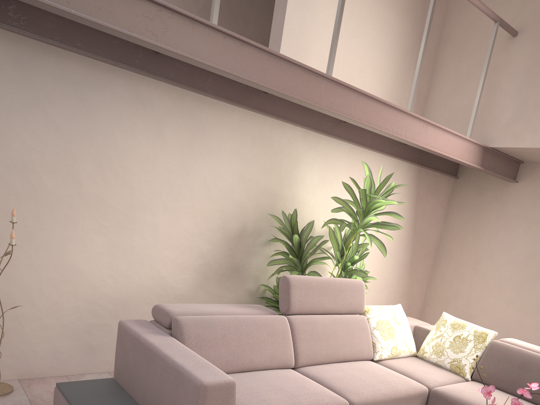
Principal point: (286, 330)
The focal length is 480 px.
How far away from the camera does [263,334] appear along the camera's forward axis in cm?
296

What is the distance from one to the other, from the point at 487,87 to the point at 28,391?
4.59m

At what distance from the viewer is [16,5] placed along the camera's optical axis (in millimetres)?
2558

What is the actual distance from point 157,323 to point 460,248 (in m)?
3.86

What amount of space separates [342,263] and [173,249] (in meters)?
1.28

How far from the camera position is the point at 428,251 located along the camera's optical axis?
5539 mm

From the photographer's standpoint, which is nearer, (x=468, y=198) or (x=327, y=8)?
(x=327, y=8)

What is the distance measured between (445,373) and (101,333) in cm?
253

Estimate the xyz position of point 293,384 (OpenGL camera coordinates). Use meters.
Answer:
(0.05, -0.32, -2.77)

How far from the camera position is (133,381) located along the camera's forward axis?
2604 millimetres

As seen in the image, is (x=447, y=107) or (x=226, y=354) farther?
(x=447, y=107)

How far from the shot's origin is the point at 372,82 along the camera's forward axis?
4.39 m

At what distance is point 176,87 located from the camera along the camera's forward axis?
3221 mm

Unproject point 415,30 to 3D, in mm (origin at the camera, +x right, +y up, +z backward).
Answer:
(1223, 2837, -4531)

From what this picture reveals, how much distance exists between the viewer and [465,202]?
5.35m

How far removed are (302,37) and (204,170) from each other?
1396mm

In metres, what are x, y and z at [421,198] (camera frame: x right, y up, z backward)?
(1.46, 1.42, -5.17)

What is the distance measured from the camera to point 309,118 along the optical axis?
12.9ft

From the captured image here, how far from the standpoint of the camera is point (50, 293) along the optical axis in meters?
3.11

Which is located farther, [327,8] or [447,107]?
[447,107]

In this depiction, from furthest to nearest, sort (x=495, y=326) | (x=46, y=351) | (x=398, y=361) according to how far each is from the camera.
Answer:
1. (x=495, y=326)
2. (x=398, y=361)
3. (x=46, y=351)

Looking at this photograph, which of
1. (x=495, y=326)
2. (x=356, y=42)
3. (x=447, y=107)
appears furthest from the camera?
(x=495, y=326)

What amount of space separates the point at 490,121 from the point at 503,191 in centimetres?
86
